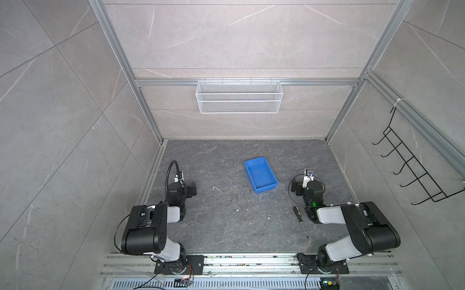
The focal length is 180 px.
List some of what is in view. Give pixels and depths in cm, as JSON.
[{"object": "blue plastic bin", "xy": [261, 176], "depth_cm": 100.7}]
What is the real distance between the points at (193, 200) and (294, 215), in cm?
53.0
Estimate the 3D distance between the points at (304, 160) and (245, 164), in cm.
39.6
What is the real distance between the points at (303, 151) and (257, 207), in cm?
51.0
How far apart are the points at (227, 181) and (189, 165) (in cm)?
27.0
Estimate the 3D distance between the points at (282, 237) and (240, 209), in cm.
23.7
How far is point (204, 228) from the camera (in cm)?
85.4
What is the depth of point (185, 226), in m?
0.858
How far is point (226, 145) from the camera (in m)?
1.202
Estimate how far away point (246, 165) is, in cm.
101.7
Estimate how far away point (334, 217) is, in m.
0.599
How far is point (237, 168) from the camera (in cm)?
107.9
